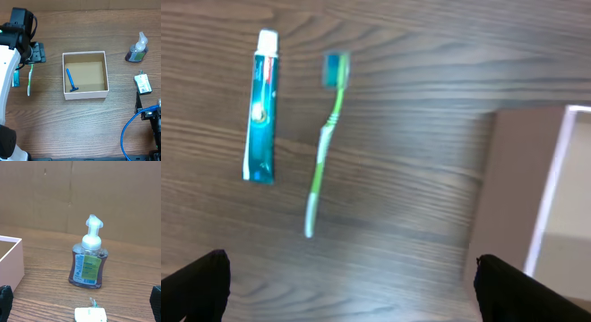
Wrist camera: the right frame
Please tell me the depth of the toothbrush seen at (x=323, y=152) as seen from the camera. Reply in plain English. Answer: 11.5 inches from the camera.
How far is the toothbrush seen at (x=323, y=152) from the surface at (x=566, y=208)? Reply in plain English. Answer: ~10.0 inches
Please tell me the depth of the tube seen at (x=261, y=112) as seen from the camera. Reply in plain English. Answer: Estimated at 10.6 inches.
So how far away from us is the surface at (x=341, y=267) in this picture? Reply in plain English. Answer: Close to 12.3 inches.
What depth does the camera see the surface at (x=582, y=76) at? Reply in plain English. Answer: The depth is 11.4 inches.
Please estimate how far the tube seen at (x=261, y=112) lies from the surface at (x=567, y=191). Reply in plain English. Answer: Best guess: 12.3 inches.
